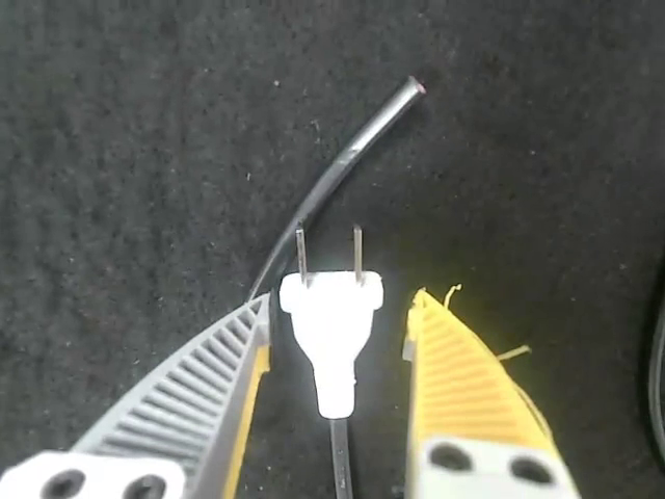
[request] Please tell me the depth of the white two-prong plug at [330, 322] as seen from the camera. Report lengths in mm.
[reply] It's about 114 mm away.
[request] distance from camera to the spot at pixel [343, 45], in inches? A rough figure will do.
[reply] It's roughly 4 in from the lens.
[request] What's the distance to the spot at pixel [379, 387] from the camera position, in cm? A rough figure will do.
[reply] 12 cm from the camera.
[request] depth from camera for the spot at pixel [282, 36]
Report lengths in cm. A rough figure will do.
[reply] It's about 10 cm away.
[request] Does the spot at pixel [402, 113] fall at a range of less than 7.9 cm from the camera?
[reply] No
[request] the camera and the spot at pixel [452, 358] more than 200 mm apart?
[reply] No
